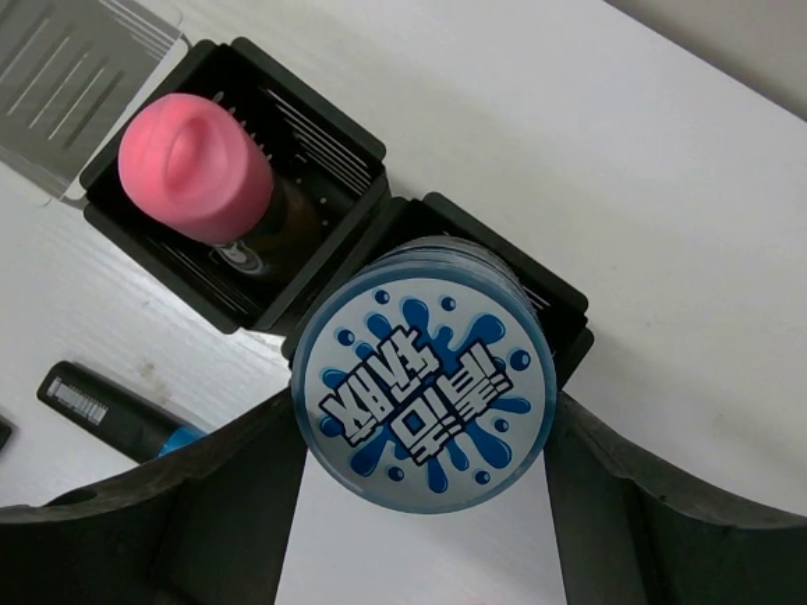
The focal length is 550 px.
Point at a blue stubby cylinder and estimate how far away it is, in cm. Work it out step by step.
Position in the image: (423, 374)
Edges: (369, 265), (477, 504)
Size in pixels = sqrt((477 - 369)**2 + (504 - 265)**2) = 262 px
Physical size ~ 6.2 cm
Depth = focal length * physical size / size in pixels = 550 * 6.2 / 262 = 13.0 cm
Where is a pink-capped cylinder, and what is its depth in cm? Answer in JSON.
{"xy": [194, 165], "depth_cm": 16.6}
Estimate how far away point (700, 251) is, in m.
0.301
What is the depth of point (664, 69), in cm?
30.7
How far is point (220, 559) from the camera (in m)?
0.091
